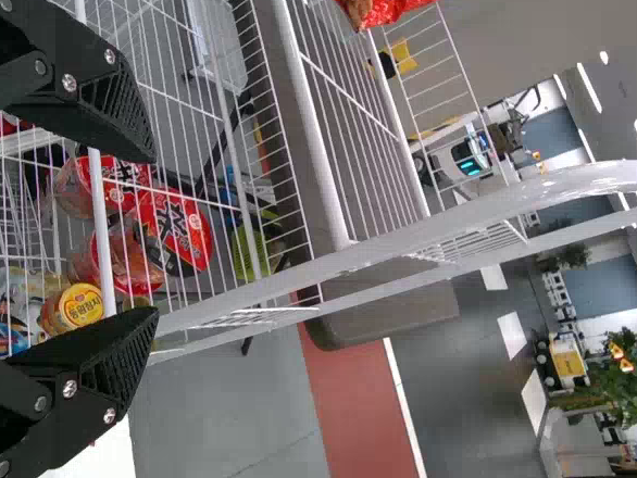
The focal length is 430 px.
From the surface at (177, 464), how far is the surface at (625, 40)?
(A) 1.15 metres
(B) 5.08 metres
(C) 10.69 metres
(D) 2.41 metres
D
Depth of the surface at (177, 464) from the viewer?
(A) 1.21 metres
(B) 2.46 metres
A
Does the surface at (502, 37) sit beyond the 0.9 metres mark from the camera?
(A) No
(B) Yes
B
